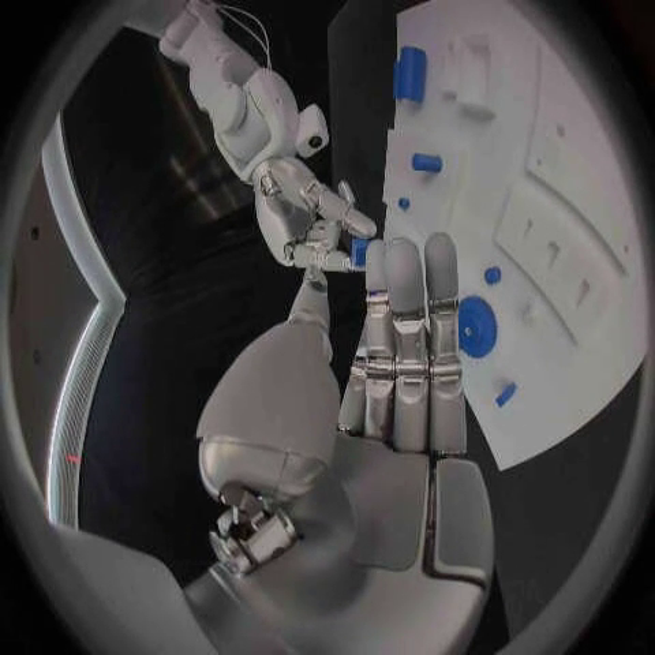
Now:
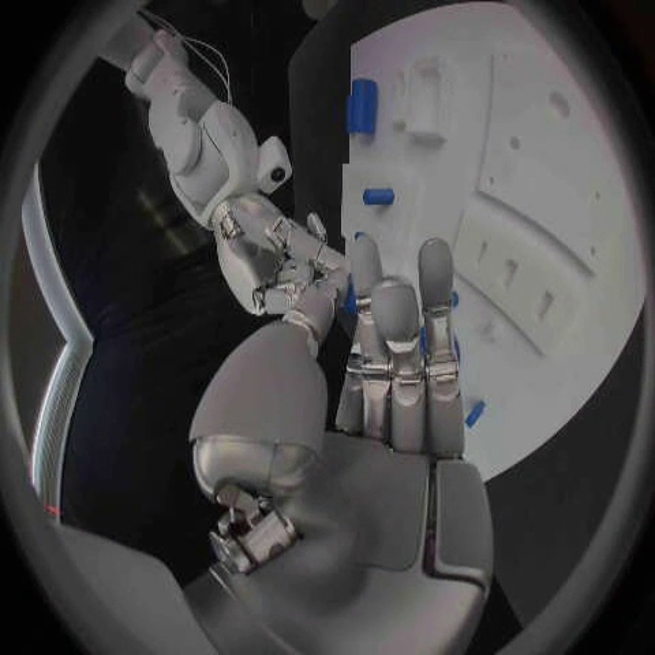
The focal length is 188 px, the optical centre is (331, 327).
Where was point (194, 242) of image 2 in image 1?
[226, 206]
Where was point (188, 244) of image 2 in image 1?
[220, 209]
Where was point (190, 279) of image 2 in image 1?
[222, 242]
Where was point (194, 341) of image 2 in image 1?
[226, 302]
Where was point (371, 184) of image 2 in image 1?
[420, 150]
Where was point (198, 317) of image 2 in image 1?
[230, 278]
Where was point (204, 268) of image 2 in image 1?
[234, 232]
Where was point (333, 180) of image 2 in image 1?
[376, 146]
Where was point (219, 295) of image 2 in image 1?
[251, 258]
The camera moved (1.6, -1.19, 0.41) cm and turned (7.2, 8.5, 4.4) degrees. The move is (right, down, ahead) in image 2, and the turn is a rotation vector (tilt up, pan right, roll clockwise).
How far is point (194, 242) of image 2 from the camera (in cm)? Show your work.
Same point in image 1: (226, 206)
Lens distortion: too large to triangulate
Depth by eye ≈ 120.6 cm
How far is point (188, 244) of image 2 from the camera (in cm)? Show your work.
Same point in image 1: (220, 209)
Lens distortion: too large to triangulate
Depth by eye ≈ 120.2 cm
